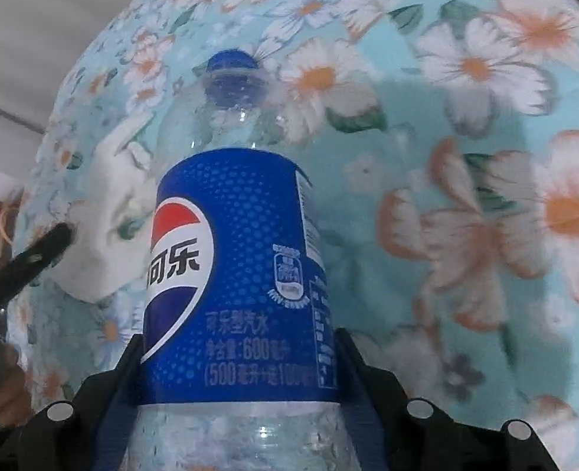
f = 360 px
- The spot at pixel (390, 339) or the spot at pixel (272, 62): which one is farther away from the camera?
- the spot at pixel (272, 62)
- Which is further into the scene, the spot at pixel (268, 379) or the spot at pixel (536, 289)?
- the spot at pixel (536, 289)
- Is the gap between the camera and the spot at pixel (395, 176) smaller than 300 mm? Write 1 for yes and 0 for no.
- 1
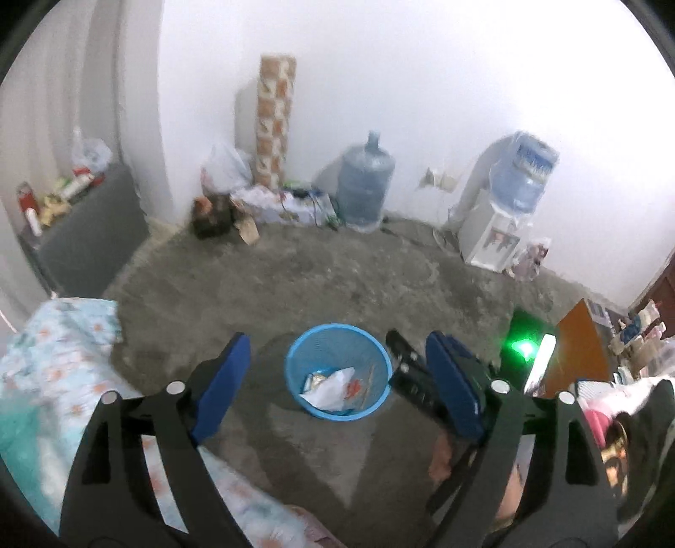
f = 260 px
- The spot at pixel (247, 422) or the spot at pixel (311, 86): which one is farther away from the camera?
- the spot at pixel (311, 86)
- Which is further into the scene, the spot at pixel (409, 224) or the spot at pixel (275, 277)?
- the spot at pixel (409, 224)
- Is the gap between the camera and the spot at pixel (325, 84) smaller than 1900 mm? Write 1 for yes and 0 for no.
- 1
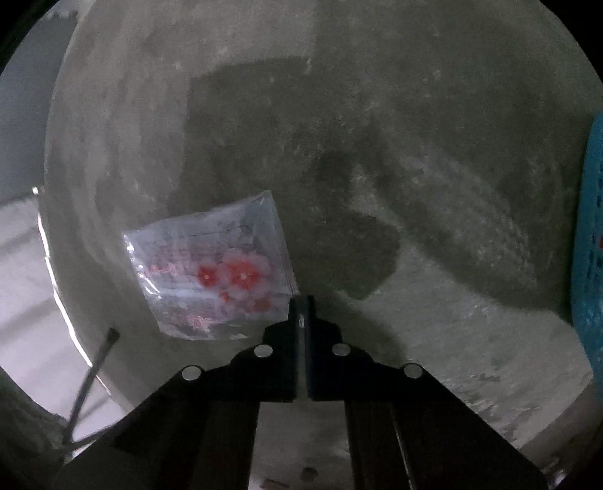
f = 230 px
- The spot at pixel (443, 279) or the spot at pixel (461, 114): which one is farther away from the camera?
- the spot at pixel (443, 279)
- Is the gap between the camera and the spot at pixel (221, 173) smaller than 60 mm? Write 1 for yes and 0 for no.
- 0
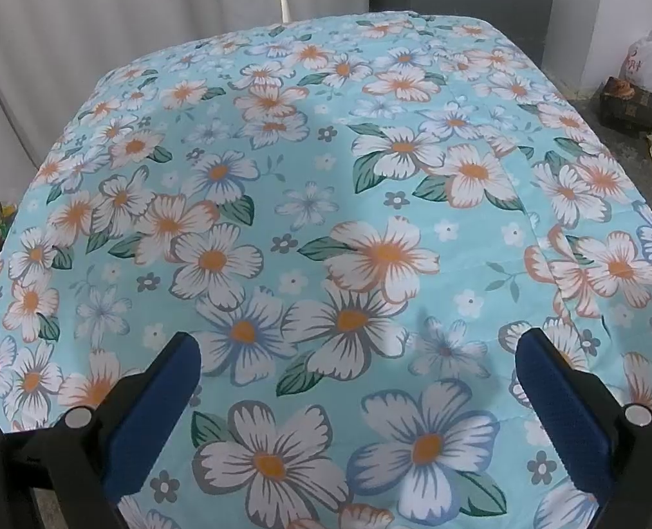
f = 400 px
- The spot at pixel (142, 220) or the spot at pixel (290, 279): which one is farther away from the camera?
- the spot at pixel (142, 220)
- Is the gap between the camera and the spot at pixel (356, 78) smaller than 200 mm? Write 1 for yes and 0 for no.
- 0
